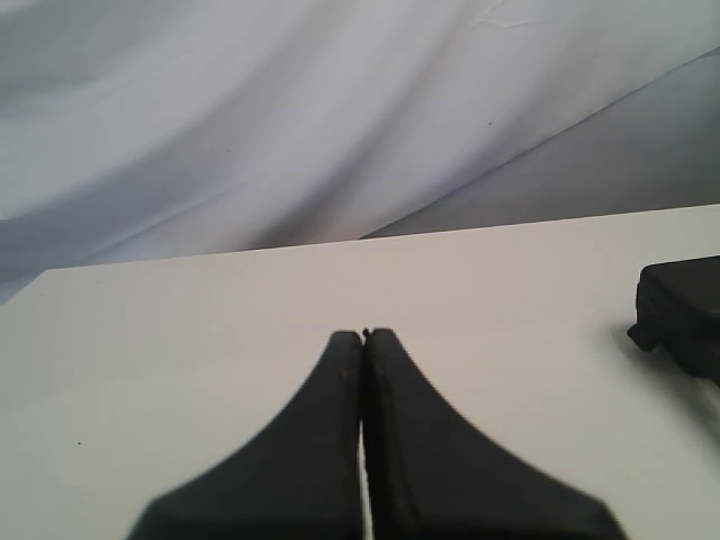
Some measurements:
Say the depth of the case seen at <682, 315>.
a: 8cm
b: 18cm
c: 88cm
d: 40cm
-> d
Need to know the nearer one: point <496, 208> or point <127, 414>.
a: point <127, 414>
b: point <496, 208>
-> a
When you look at this picture and think about how far things are from the camera, which would you say is nearer, point <168, 276> or point <242, 150>?
a: point <168, 276>
b: point <242, 150>
-> a
Along the viewing direction, how far away is point <91, 219>?
a: 120cm
b: 86cm
-> b
What distance is point <511, 108> from the camera at?
a: 89cm
b: 59cm
c: 39cm
d: 25cm
-> a
What's the camera's distance to point <703, 191>?
a: 147cm
b: 100cm
-> b
The case seen at <682, 315> is how far from point <511, 108>?
a: 19cm
b: 56cm
c: 32cm
d: 11cm
-> b
